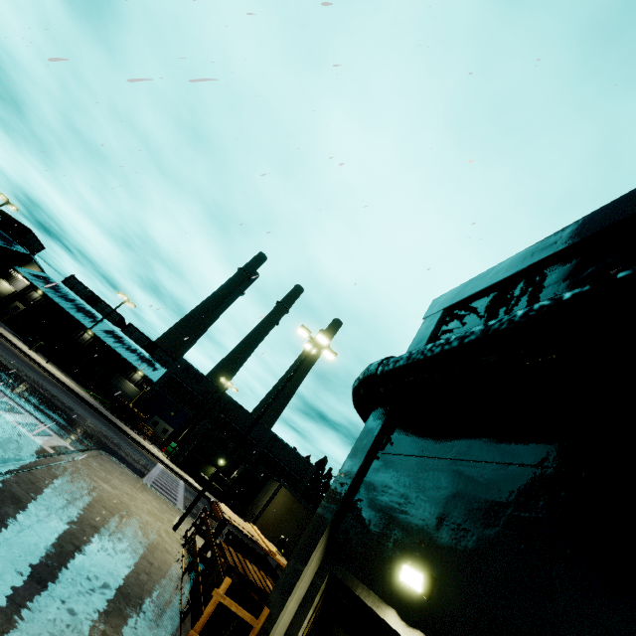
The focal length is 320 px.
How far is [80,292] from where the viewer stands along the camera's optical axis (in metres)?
51.8

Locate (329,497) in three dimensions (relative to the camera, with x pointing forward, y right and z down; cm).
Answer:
(763, 27, 430)

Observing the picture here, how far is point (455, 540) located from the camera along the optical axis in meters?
4.41

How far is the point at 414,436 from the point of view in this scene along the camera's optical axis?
693 centimetres

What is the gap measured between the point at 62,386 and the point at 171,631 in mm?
29560

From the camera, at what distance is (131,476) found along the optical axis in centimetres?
1487

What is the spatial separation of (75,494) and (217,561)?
14.5ft

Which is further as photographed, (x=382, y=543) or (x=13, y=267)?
(x=13, y=267)

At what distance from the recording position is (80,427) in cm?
1812

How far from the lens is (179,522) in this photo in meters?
12.0

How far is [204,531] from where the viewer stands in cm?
1236

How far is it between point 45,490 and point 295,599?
6.22 meters

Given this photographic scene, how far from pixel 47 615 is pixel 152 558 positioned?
4.69 m

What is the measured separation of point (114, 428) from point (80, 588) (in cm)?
2707

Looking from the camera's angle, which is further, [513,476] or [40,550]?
[40,550]

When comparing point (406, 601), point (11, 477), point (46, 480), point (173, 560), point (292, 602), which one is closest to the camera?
point (406, 601)

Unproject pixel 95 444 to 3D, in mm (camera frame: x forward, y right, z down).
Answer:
(17000, -11873, 6773)

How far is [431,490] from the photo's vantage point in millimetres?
5426

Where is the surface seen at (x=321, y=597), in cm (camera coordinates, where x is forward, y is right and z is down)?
(585, 6, 515)

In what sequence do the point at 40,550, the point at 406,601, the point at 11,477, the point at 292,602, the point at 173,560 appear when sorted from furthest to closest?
the point at 173,560 > the point at 11,477 > the point at 292,602 > the point at 40,550 > the point at 406,601

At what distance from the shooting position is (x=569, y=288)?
20.4 feet

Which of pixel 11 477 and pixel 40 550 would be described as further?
pixel 11 477

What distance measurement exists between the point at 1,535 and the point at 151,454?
2765cm
